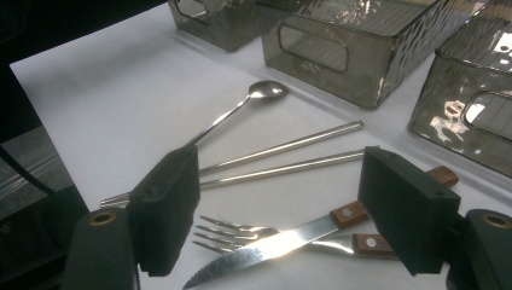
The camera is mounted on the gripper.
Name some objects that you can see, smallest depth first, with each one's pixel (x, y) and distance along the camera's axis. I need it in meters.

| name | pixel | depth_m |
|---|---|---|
| steak knife | [283, 243] | 0.175 |
| clear gray plastic bin | [464, 105] | 0.184 |
| fork | [237, 236] | 0.188 |
| metal chopstick | [344, 157] | 0.221 |
| clear gray plastic bin | [358, 52] | 0.223 |
| metal spoon | [261, 90] | 0.285 |
| clear gray plastic bin | [228, 25] | 0.338 |

